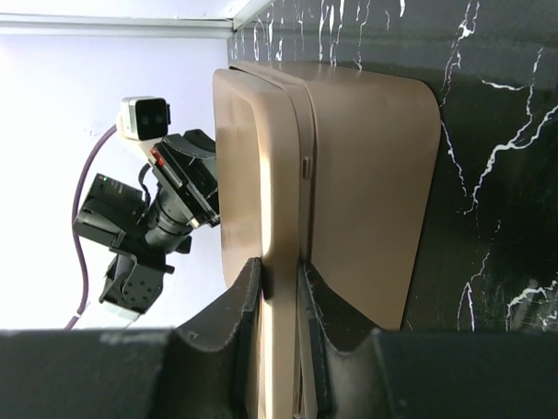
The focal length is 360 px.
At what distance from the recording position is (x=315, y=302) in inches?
3.67

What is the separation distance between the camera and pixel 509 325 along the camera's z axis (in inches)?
4.60

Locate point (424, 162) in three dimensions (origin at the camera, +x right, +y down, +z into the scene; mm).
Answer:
(58, -19, 143)

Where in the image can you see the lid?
[249,158]

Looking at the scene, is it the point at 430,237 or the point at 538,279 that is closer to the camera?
the point at 538,279

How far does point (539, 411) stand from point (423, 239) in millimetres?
137

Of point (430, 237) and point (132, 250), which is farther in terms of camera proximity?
point (132, 250)

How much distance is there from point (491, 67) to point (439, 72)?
25 mm

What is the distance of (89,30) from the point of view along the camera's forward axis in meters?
0.660

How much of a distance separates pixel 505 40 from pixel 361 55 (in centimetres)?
9.7

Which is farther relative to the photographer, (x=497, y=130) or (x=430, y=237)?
(x=430, y=237)

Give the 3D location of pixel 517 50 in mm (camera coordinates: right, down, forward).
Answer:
(71, -48, 106)

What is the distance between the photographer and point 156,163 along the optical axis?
37.1 centimetres

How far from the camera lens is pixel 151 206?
1.356ft

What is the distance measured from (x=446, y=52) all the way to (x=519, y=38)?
1.26 inches

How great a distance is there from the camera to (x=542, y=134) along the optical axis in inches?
3.97

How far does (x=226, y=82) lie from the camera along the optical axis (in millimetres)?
205

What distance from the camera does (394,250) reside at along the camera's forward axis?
0.512 feet
